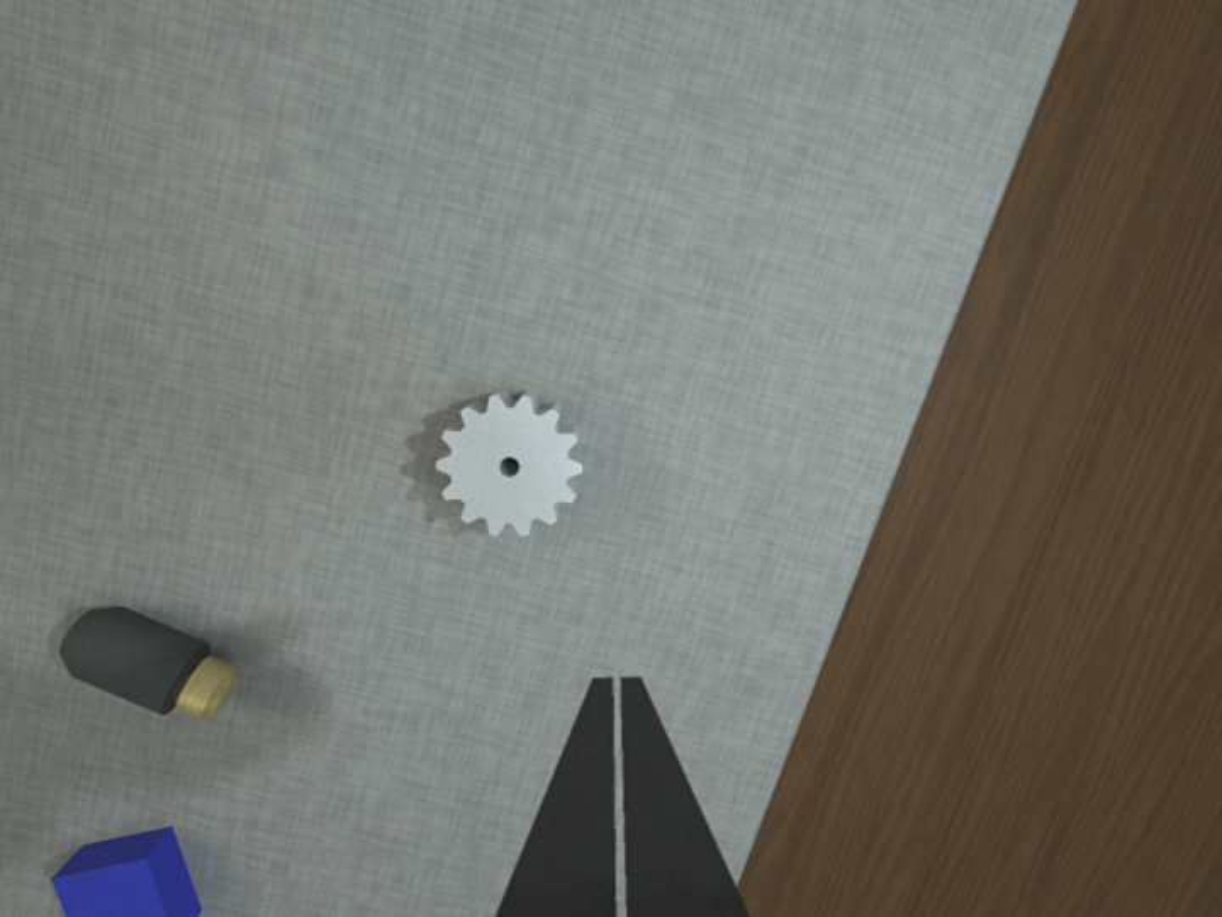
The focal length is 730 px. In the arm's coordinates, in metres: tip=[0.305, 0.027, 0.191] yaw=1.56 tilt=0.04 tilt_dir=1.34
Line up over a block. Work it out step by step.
Block: at (128, 878)
Going straight down, the gripper lands at: (597, 506)
Gap right in the picture: about -0.164 m
Gap up in the picture: about -0.122 m
Picture right, in the arm's axes = (cos(yaw), sin(yaw)) = (cos(1.56), sin(1.56)) = (0.011, 1.000)
Picture up, in the arm's axes = (-sin(yaw), cos(yaw)) = (-1.000, 0.011)
Move = gap right * picture right + gap up * picture up = -0.164 * (0.011, 1.000) + (-0.122) * (-1.000, 0.011) = (0.120, -0.165) m
New position = tip + move = (0.305, 0.027) + (0.120, -0.165) = (0.425, -0.138) m
Distance to move = sqrt(0.120^2 + (-0.165)^2) = 0.204 m
Lined up already (within 0.02 m)? 0.204 >= 0.02, so no
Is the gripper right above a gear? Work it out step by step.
Gear: at (501, 481)
Going straight down, the gripper lands at: (597, 506)
Gap right in the picture: about -0.030 m
Gap up in the picture: about 0.014 m
Picture right, in the arm's axes = (cos(yaw), sin(yaw)) = (cos(1.56), sin(1.56)) = (0.011, 1.000)
Picture up, in the arm's axes = (-sin(yaw), cos(yaw)) = (-1.000, 0.011)
Move = gap right * picture right + gap up * picture up = -0.030 * (0.011, 1.000) + 0.014 * (-1.000, 0.011) = (-0.014, -0.030) m
New position = tip + move = (0.305, 0.027) + (-0.014, -0.030) = (0.291, -0.003) m
Distance to move = sqrt((-0.014)^2 + (-0.030)^2) = 0.033 m
Lined up (within 0.02 m)? 0.033 >= 0.02, so no
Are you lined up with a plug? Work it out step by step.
Plug: at (146, 663)
Going straight down, the gripper lands at: (597, 506)
Gap right in the picture: about -0.144 m
Gap up in the picture: about -0.041 m
Picture right, in the arm's axes = (cos(yaw), sin(yaw)) = (cos(1.56), sin(1.56)) = (0.011, 1.000)
Picture up, in the arm's axes = (-sin(yaw), cos(yaw)) = (-1.000, 0.011)
Move = gap right * picture right + gap up * picture up = -0.144 * (0.011, 1.000) + (-0.041) * (-1.000, 0.011) = (0.039, -0.144) m
New position = tip + move = (0.305, 0.027) + (0.039, -0.144) = (0.344, -0.117) m
Distance to move = sqrt(0.039^2 + (-0.144)^2) = 0.149 m
Lined up (within 0.02 m)? 0.149 >= 0.02, so no
